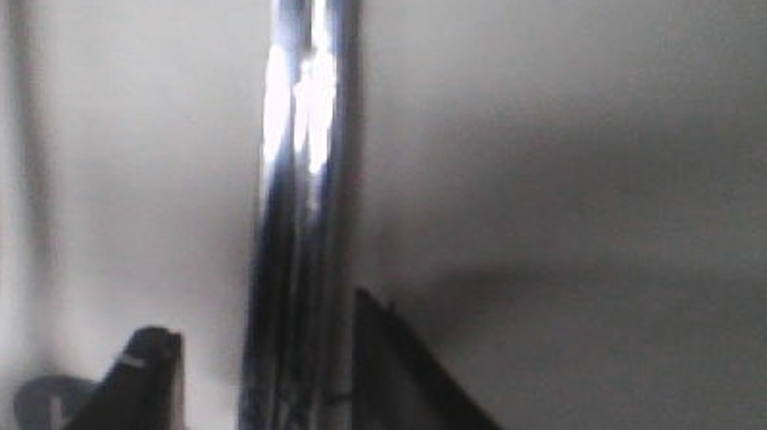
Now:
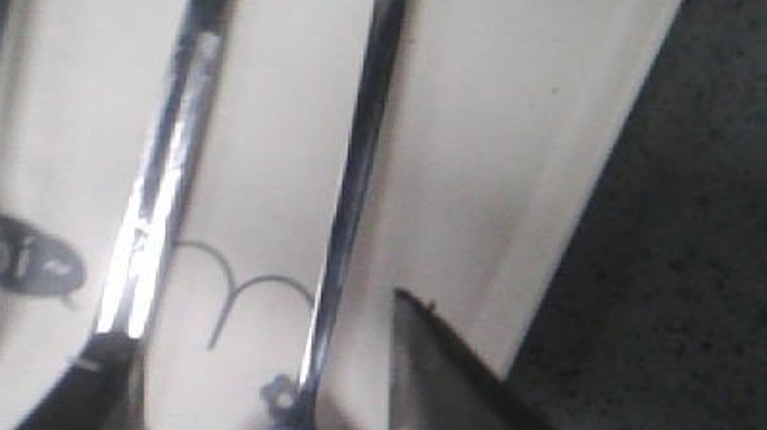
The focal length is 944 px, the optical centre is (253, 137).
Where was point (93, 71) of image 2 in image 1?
[145, 140]
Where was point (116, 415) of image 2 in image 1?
on the gripper
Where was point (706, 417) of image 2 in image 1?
out of view
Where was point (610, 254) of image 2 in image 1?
out of view
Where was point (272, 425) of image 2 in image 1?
out of view
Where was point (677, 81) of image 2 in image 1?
out of view
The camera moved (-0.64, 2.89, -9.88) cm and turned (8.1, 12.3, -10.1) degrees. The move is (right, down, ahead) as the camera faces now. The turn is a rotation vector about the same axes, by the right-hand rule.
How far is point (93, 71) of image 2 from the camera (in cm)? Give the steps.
Match in image 1: (145, 140)
Lens distortion: small
Corrected for the turn = (145, 140) rotated by (-8.1, -12.3, 10.1) degrees = (-81, 239)
Shift in x = -81 - 93 = -174 px
Pixels from centre = -81 - 253 = -334 px
Depth = (focal length * move right - pixels from centre * move ahead) / shift = (944 * (-0.64) - (-334) * (-9.88)) / (-174) = (-604.16 - 3299.92) / (-174) = -3904.08 / (-174) = 22.4 cm
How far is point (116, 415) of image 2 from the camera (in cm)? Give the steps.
Match in image 1: it moves with the camera, so can't triangulate
Depth ~ 9.7 cm
